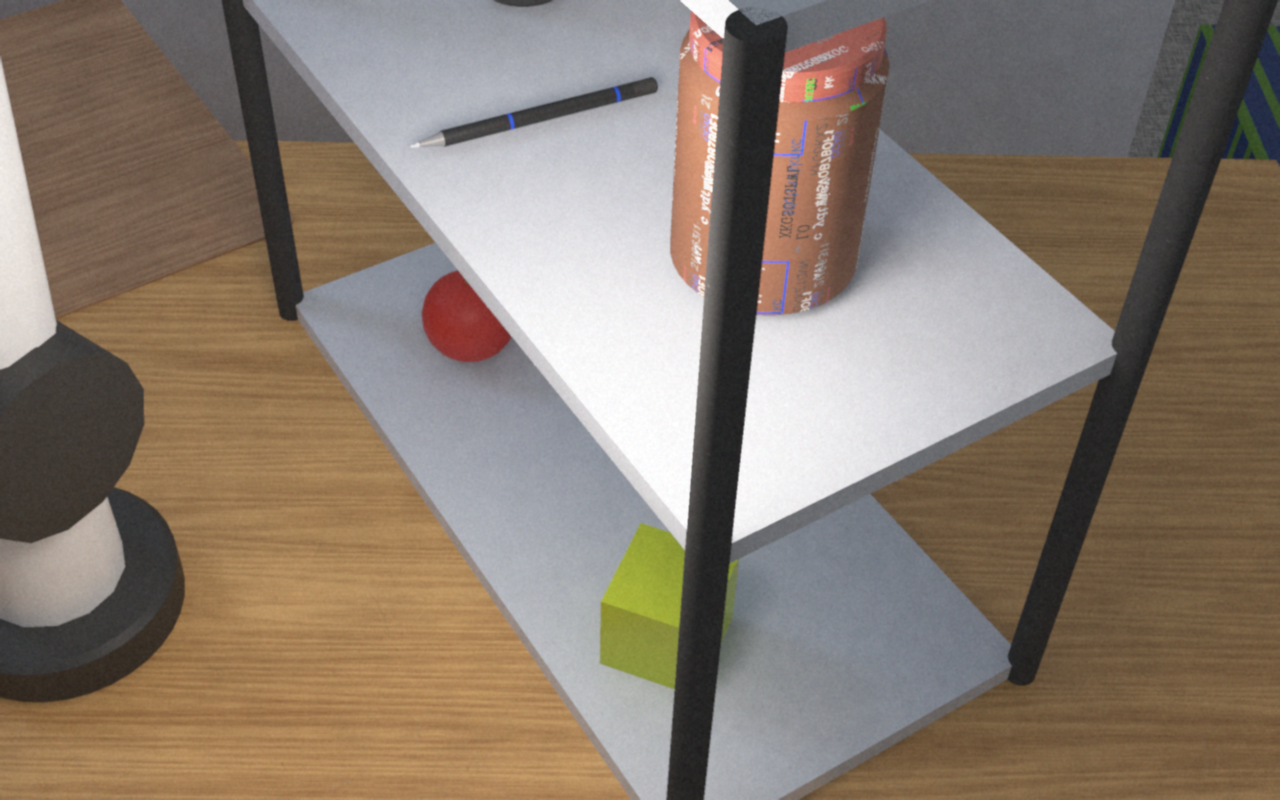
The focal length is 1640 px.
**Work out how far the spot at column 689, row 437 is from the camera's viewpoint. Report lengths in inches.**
Maybe 27.7 in.

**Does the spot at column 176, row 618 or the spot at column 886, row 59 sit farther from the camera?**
The spot at column 176, row 618 lies farther out.

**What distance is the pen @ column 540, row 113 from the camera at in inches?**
About 33.3 in from the camera.

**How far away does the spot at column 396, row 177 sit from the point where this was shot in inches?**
It's about 32.3 in away.

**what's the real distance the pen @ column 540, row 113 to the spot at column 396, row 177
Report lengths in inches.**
approx 3.3 in

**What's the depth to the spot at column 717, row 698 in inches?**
It's 35.8 in away.

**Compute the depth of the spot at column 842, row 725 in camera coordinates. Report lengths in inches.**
It's 35.4 in away.

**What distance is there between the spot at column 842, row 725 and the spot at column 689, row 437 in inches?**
Around 10.6 in, point to point.

